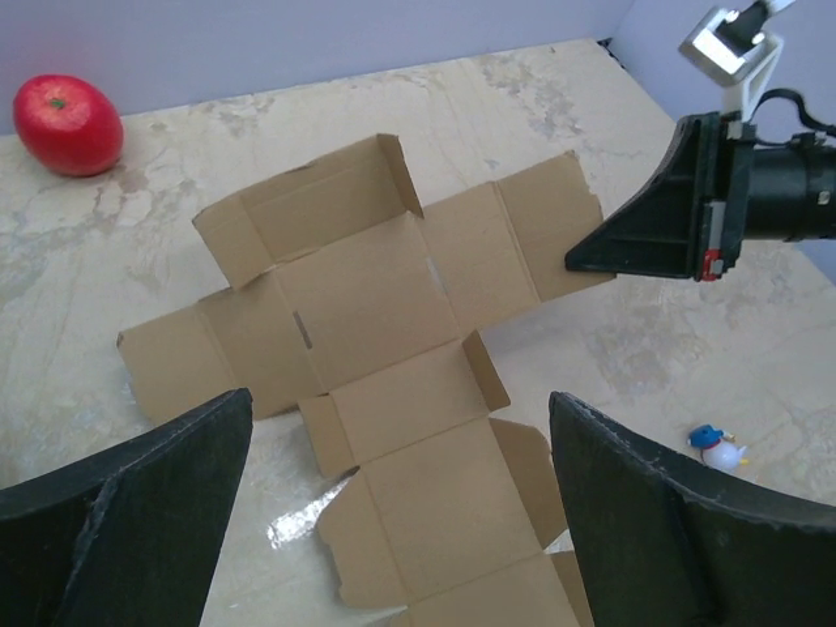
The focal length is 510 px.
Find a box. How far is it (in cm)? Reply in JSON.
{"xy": [353, 280], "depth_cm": 36.4}
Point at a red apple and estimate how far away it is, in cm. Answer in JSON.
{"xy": [68, 123], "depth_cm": 40.1}
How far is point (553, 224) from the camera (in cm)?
35.7
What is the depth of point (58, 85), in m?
0.402
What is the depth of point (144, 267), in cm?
42.2
